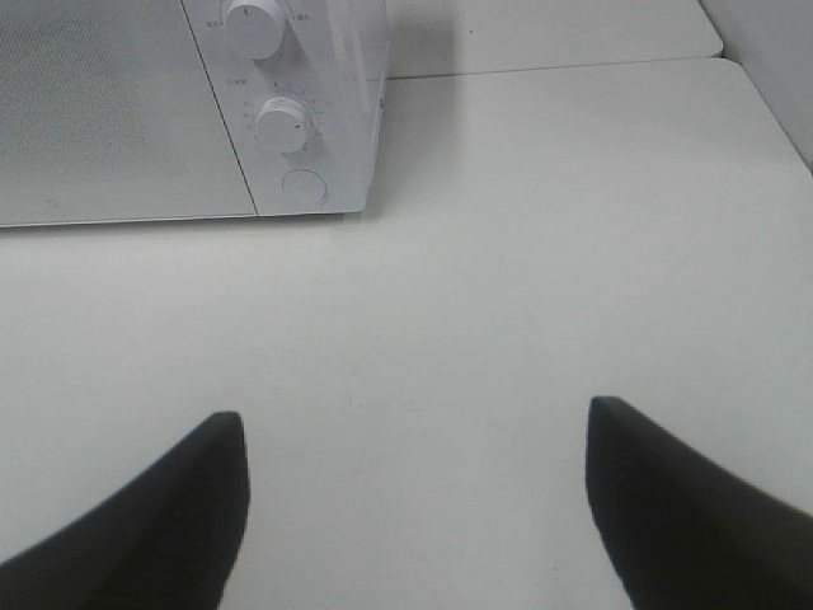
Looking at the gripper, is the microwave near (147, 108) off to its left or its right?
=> To center on the microwave near (147, 108), the arm must translate left.
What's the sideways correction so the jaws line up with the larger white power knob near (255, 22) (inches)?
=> With respect to the gripper tips, the lateral displacement of the larger white power knob near (255, 22) is 3.6 inches left.
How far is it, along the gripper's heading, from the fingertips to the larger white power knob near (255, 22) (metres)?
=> Counting only the direction the gripper points, the larger white power knob near (255, 22) is ahead of the jaw tips by 0.339 metres.
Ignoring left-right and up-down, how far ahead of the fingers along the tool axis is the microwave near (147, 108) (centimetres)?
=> Projected onto the approach axis, the distance from the fingertips to the microwave near (147, 108) comes to 39.1 centimetres.
